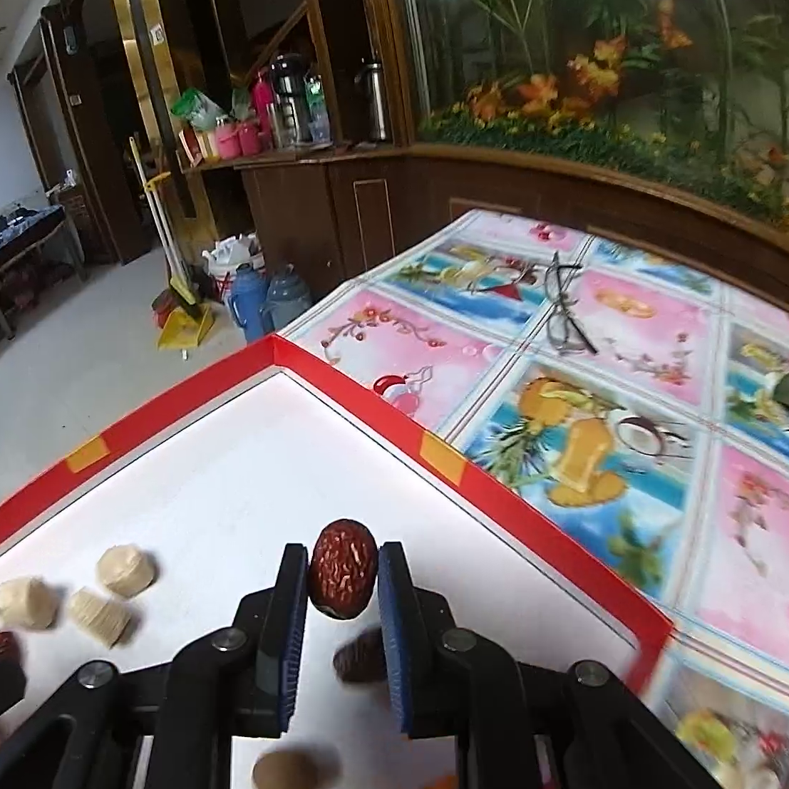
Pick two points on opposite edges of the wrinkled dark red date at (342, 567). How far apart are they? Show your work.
True size ≈ 2.6 cm
Opposite edges: (337, 618), (348, 518)
Apparent size = sqrt((348 - 337)^2 + (618 - 518)^2) = 101 px
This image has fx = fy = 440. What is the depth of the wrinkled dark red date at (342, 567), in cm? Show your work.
Distance = focal length * true size / apparent size = 440 * 2.6 / 101 = 11.3 cm
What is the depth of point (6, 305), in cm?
267.9
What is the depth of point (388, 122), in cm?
104.8
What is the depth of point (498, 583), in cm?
16.0
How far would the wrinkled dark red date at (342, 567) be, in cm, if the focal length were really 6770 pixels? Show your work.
Distance = focal length * true size / apparent size = 6770 * 2.6 / 101 = 174.3 cm
